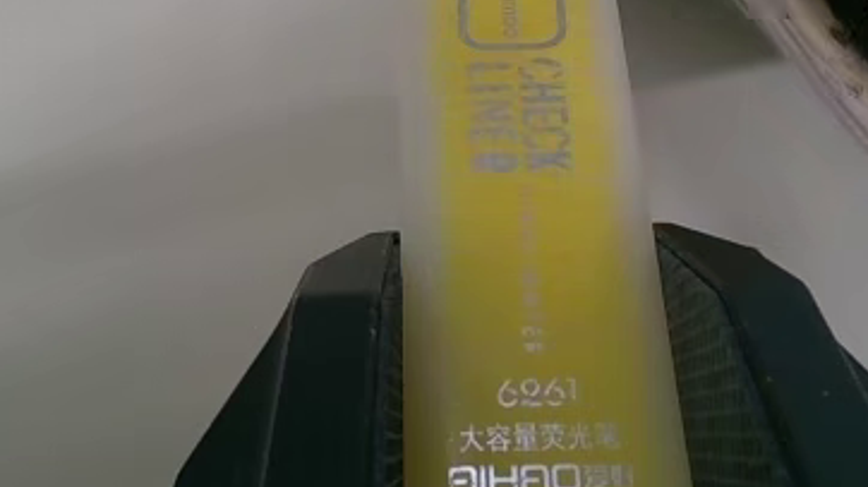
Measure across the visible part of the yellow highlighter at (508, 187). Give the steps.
Physical span ≈ 2.2 cm
Edges: (407, 198), (638, 175)
Span in pixels = √((638 - 407)² + (198 - 175)²) = 232 px
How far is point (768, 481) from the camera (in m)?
0.063
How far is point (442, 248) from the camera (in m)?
0.087
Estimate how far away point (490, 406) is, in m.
0.079
